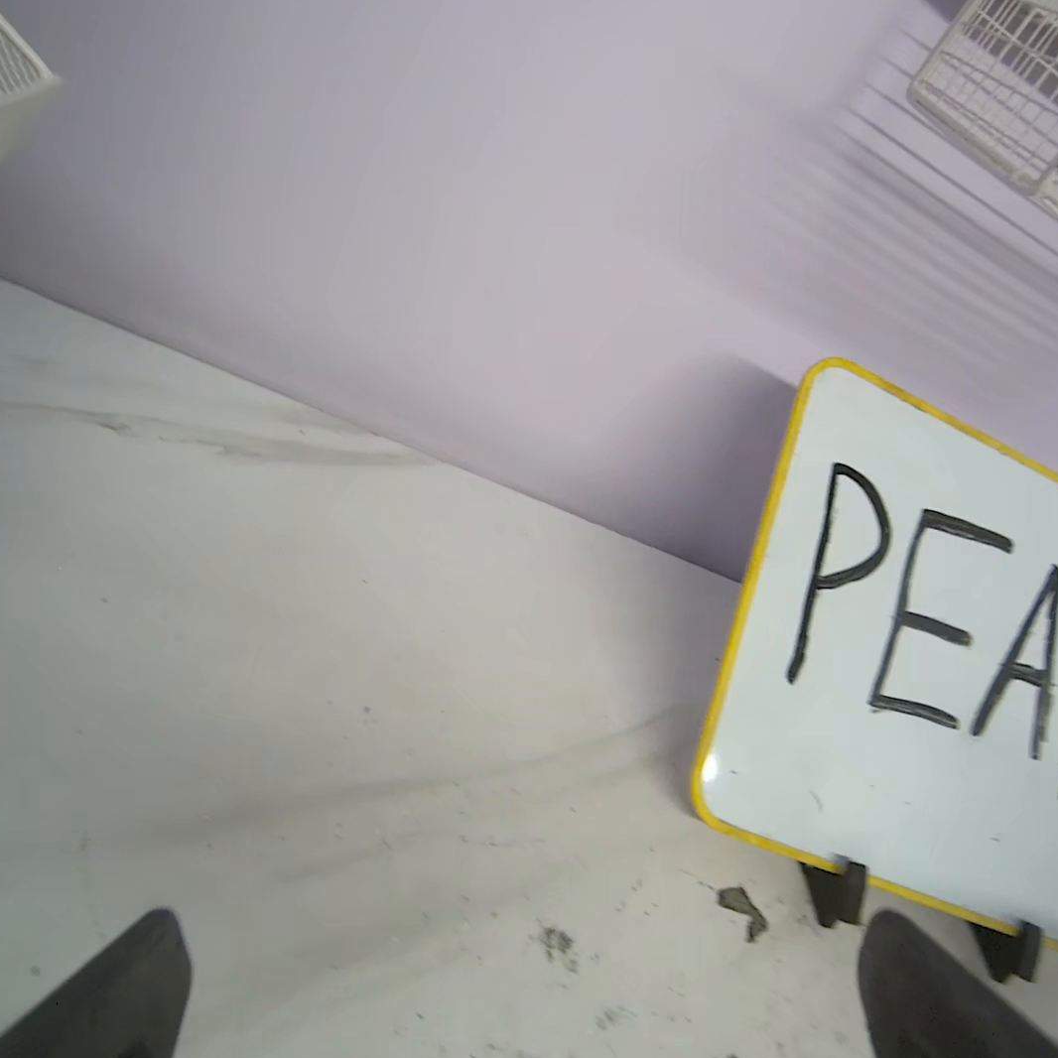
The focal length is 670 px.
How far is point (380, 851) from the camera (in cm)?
30.7
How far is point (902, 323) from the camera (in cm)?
46.9
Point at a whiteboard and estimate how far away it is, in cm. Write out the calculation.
Pixel: (948, 721)
Edge pixels: (898, 893), (1041, 467)
Span in the image = √((1041 - 898)² + (893 - 467)²) = 449 px
Physical span ≈ 28.0 cm
Depth = focal length × physical span / span in the image = 670 × 28.0 / 449 = 41.8 cm
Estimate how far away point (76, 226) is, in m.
0.438
